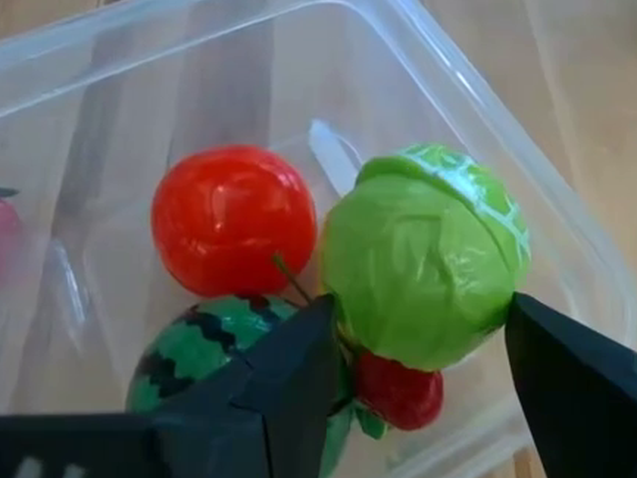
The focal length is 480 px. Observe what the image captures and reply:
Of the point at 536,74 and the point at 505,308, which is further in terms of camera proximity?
the point at 536,74

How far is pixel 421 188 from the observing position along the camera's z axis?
0.342ft

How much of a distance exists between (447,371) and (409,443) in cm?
2.9

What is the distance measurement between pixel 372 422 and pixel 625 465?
0.08 metres

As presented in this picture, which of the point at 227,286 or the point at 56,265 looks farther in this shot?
the point at 56,265

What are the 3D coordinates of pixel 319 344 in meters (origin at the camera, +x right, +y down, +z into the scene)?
(0.001, 0.018, 0.083)

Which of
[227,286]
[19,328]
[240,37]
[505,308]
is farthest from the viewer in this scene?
[240,37]

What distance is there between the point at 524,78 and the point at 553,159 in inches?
1.87

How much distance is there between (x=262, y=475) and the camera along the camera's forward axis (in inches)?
2.36

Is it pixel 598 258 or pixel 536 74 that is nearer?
pixel 598 258

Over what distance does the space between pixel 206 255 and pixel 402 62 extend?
14.0cm

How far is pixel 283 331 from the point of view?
8.6cm

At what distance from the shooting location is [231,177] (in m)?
0.17

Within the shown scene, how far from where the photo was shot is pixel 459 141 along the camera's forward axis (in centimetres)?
21.0

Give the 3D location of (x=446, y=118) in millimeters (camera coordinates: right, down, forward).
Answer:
(60, -56, 216)

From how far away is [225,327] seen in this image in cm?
12.9

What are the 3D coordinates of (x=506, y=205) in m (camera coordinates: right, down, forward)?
(0.043, -0.008, 0.104)

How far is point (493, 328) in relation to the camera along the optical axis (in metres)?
0.10

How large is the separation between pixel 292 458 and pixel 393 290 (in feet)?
0.13

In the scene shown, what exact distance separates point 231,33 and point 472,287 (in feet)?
0.67

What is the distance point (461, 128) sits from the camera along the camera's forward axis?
213 mm

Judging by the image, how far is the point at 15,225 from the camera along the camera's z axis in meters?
0.21

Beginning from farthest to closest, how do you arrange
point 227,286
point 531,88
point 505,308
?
point 531,88
point 227,286
point 505,308
